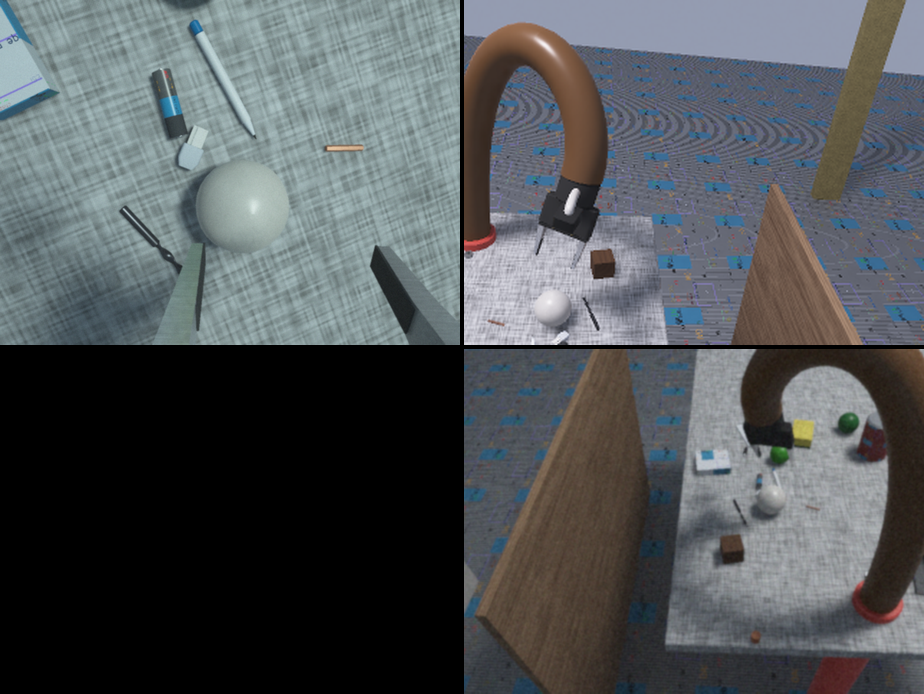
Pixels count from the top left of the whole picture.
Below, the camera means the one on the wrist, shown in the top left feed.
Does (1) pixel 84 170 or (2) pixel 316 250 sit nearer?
(1) pixel 84 170

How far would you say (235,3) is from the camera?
0.874ft

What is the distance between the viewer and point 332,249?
11.85 inches

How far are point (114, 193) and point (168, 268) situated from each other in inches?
2.91

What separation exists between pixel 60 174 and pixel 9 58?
0.084m

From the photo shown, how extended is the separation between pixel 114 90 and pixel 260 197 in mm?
137

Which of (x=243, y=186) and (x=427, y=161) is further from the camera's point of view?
(x=427, y=161)

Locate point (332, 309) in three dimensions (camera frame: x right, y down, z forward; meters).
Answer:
(0.092, 0.121, 0.307)

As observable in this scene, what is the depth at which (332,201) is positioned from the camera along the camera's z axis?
0.296 m

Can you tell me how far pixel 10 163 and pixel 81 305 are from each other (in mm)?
122

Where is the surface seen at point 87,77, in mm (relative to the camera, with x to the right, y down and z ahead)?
(-105, -70, 256)

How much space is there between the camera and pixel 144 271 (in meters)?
0.277

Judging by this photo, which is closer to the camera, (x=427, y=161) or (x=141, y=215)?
(x=141, y=215)

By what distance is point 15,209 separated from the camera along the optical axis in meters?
0.258

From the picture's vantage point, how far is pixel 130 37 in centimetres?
25.7

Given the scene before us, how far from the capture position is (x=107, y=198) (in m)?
0.267

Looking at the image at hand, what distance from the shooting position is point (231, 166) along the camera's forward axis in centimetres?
23.3
